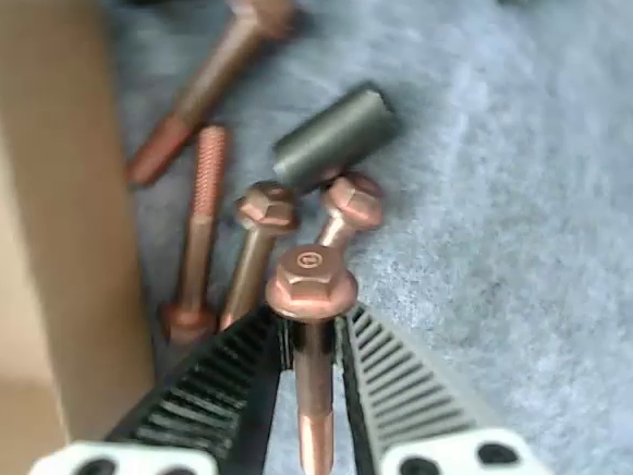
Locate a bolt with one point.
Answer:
[311,281]

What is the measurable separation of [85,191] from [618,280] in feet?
0.523

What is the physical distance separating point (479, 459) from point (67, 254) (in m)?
0.114

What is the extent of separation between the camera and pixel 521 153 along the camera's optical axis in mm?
140

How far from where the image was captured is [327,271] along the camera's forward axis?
11.8 centimetres

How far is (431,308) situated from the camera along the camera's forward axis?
0.165 metres

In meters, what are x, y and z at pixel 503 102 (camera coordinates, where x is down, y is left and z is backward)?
(-0.037, -0.052, -0.136)

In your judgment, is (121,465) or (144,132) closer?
(121,465)

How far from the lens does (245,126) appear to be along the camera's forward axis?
154mm

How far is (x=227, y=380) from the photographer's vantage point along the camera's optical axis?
0.097 metres

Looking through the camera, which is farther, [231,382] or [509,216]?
[509,216]

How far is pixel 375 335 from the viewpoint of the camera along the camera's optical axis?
0.110 m

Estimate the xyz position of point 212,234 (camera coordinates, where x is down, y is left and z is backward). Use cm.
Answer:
(-0.1, 3.4, -16.4)

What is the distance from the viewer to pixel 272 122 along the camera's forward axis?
0.152 metres

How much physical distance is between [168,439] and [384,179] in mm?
97

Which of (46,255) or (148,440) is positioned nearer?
(148,440)

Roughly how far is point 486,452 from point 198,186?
11.4cm

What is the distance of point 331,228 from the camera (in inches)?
5.90
